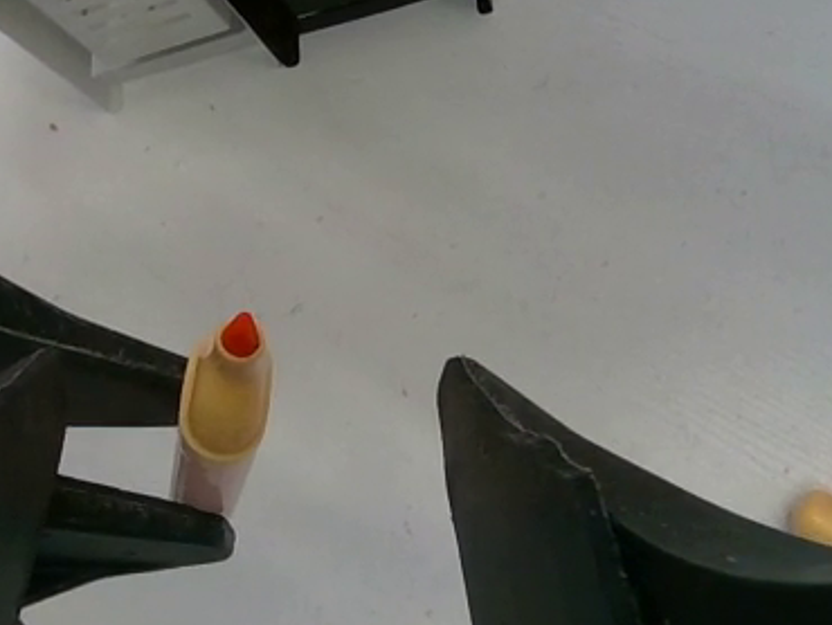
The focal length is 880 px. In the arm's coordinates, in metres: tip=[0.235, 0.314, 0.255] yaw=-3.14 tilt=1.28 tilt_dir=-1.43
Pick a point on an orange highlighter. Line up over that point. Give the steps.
Orange highlighter: at (230, 367)
Where the gripper would land: (251, 378)
Error right in the picture ≈ 0.005 m (measured in the arm's xy plane; from this camera angle, the point appears left of the landing spot)
Error up in the picture ≈ -0.002 m
Picture right, in the arm's axes = (cos(yaw), sin(yaw)) = (cos(-3.14), sin(-3.14)) = (-1.000, -0.002)
Picture up, in the arm's axes = (-sin(yaw), cos(yaw)) = (0.002, -1.000)
Move = error right × picture right + error up × picture up = 0.005 × (-1.000, -0.002) + (-0.002) × (0.002, -1.000) = (-0.005, 0.002) m
Target = tip + move = (0.235, 0.314) + (-0.005, 0.002) = (0.230, 0.316) m
Distance to move = √((-0.005)² + 0.002²) = 0.005 m
Lined up before moving (within 0.02 m)? 0.005 < 0.02, so yes
